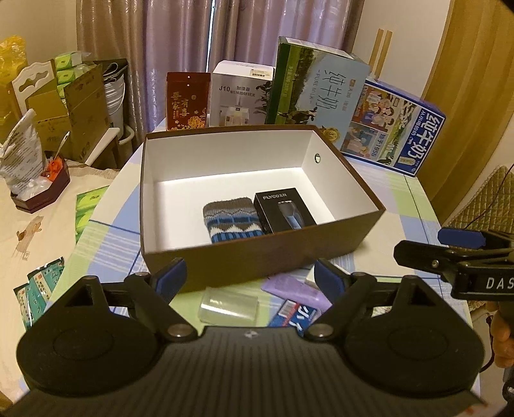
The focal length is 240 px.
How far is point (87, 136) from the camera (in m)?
0.94
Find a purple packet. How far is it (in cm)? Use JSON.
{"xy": [296, 289], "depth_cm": 33.0}
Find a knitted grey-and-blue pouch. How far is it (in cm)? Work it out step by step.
Location: (233, 221)
Endpoints: (205, 224), (257, 215)
Size in the image = √((257 − 205)² + (224 − 215)²) = 53 px
Physical size ≈ 8.8 cm
Distance from the camera = focal length × physical size / size in the image = 240 × 8.8 / 53 = 39.8 cm
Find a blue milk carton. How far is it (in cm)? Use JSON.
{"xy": [395, 125], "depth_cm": 52.4}
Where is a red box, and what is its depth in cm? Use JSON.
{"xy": [188, 101], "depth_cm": 52.2}
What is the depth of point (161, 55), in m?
1.21
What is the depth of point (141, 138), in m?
1.55
